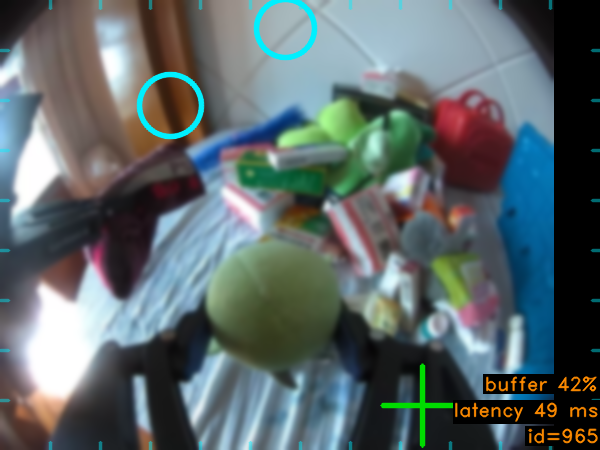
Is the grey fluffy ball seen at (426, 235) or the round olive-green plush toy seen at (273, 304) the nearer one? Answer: The round olive-green plush toy is closer to the camera.
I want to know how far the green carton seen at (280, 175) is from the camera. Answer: Roughly 35.7 cm.
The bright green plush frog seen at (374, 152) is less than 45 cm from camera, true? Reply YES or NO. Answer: YES
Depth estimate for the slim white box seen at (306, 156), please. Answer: The slim white box seen at (306, 156) sits about 32.3 cm away.
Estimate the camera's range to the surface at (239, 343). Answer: The camera is 8.3 cm from the surface at (239, 343).
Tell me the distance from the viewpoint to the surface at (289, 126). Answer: It's about 41.5 cm away.
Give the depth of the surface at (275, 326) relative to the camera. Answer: About 8.1 cm.
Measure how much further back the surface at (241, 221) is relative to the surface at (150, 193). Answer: By about 24.0 cm.
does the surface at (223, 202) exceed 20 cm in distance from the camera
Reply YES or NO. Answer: YES
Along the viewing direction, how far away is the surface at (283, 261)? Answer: Around 9.4 cm.
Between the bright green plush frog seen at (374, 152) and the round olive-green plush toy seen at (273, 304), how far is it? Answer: ~34.8 cm
